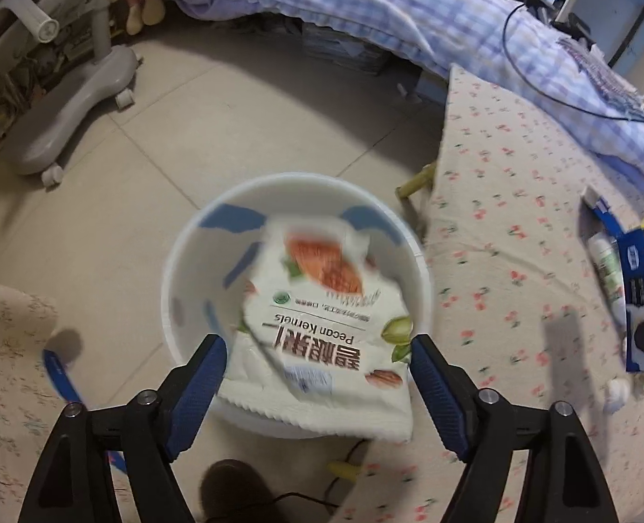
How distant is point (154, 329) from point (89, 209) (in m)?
0.351

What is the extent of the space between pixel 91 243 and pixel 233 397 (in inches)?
23.96

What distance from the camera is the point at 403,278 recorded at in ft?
0.663

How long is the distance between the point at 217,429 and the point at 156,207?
1.465 feet

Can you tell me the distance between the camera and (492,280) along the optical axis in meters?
0.189

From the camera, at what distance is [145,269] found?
47.2cm

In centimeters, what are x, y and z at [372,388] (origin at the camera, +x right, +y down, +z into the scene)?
(1.8, 4.5, 9.3)

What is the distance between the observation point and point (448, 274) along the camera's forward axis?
0.632ft

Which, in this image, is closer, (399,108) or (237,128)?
(237,128)

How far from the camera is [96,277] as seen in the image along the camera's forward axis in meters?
0.451

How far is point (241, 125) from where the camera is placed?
0.624 meters

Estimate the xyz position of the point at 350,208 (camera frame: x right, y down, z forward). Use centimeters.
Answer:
(2.2, -4.1, 21.8)

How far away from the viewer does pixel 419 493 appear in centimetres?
12.9

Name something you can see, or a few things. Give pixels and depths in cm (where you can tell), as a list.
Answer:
- checked quilt [375, 9]
- white bin [188, 322]: 19.1 cm

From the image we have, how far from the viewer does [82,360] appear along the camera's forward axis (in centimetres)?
38.8

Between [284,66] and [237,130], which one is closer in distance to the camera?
[237,130]

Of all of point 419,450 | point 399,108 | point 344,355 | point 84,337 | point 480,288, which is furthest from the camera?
point 399,108

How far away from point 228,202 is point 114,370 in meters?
0.437
